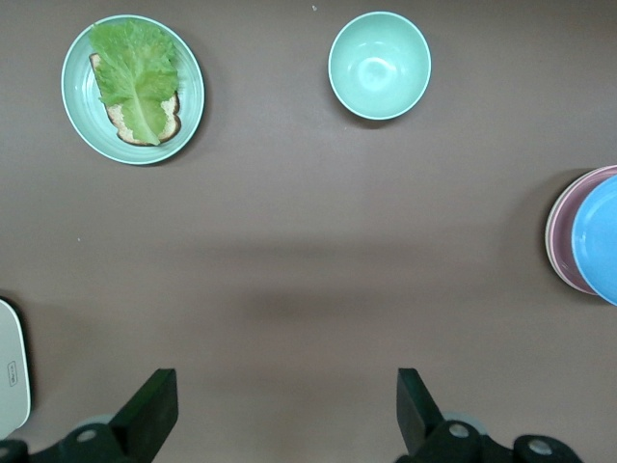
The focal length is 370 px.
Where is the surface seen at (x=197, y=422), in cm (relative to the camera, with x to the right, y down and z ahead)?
(-19.3, 31.4, 62.6)

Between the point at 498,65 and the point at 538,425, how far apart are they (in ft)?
1.925

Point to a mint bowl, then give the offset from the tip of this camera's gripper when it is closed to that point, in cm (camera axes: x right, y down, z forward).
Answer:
[378,65], offset (10.5, -30.4, 36.3)

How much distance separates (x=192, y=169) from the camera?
22.00 inches

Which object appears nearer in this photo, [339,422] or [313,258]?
[313,258]

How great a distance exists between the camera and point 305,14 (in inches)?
20.64

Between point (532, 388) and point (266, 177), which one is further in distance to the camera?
point (532, 388)

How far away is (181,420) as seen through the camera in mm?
626

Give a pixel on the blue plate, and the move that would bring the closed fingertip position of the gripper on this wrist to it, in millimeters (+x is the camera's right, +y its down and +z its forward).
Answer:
(600, 236), offset (422, -61, 363)

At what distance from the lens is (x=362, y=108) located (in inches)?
20.84

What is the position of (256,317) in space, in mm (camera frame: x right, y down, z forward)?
(-87, 131, 595)

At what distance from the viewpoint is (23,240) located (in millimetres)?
577

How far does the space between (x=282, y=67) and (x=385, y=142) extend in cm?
18.4

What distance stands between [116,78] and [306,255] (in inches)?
14.40

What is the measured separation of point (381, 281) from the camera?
58.6cm

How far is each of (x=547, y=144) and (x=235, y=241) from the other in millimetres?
491

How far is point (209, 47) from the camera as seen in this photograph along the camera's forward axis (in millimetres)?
531

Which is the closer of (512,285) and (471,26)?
(471,26)

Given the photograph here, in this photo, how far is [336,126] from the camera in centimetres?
54.9
